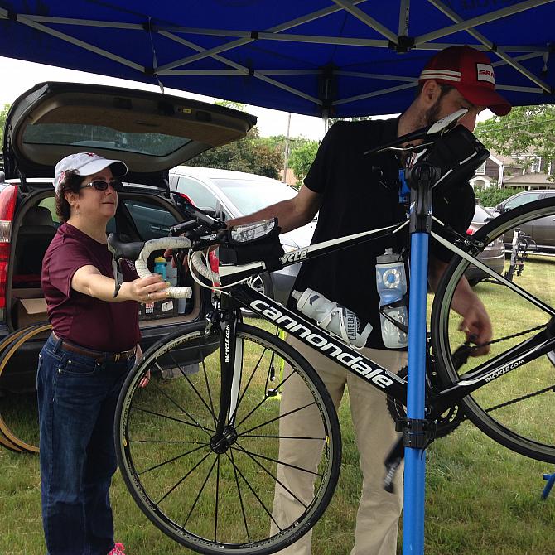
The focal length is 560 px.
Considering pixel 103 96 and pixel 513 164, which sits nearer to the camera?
pixel 103 96

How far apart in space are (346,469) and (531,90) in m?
2.51

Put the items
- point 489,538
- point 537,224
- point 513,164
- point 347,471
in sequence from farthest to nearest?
point 513,164, point 347,471, point 489,538, point 537,224

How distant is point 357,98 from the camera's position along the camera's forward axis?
3.87 meters

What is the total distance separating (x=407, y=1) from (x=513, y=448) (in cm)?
177

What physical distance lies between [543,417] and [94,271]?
228 centimetres

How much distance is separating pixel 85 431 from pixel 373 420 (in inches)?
41.8

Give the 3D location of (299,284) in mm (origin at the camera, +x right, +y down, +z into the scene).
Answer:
(85, 27, 2180)

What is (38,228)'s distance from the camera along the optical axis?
4.01 m

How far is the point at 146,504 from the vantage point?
6.41 ft

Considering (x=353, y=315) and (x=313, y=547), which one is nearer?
(x=353, y=315)

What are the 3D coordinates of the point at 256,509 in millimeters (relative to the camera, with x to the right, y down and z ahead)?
(-109, 1196, 2891)

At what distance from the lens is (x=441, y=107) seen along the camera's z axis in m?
1.87

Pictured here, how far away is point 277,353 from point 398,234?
1.94 feet

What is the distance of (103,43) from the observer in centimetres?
307

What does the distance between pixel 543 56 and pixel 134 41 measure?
224 cm

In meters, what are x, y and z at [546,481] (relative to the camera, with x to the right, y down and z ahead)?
(1.54, 1.17, 3.21)

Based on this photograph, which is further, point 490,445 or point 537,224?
point 490,445

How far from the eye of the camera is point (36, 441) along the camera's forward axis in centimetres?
348

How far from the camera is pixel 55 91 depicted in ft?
6.73

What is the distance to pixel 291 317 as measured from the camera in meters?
1.88

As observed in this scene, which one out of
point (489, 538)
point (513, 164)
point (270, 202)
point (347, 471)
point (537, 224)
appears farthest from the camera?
point (513, 164)

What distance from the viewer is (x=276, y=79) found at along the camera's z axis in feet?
12.2
